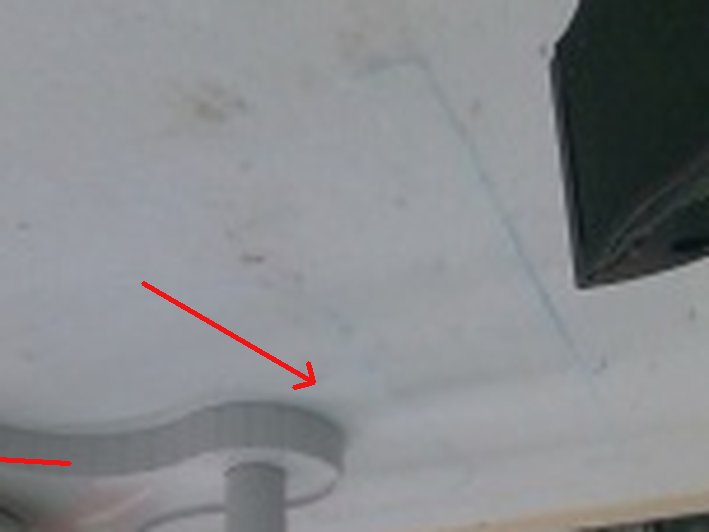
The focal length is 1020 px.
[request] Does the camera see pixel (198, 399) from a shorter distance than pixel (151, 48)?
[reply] nope
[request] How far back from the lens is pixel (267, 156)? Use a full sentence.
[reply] Pixel (267, 156) appears at a camera distance of 0.223 m.
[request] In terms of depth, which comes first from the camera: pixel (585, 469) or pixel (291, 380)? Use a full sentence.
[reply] Between pixel (585, 469) and pixel (291, 380), the one that comes first in depth is pixel (291, 380).
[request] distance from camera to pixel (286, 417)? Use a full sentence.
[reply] In camera coordinates, pixel (286, 417) has a depth of 0.323 m.
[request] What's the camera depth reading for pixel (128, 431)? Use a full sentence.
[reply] Seen from the camera, pixel (128, 431) lies at a depth of 0.336 m.
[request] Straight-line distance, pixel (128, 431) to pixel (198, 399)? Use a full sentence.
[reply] The distance separating pixel (128, 431) and pixel (198, 399) is roughly 0.035 m.
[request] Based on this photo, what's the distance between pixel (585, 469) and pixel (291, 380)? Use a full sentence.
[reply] The straight-line distance between pixel (585, 469) and pixel (291, 380) is 0.125 m.
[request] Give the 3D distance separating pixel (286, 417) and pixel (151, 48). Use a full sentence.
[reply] Pixel (286, 417) and pixel (151, 48) are 0.159 m apart.
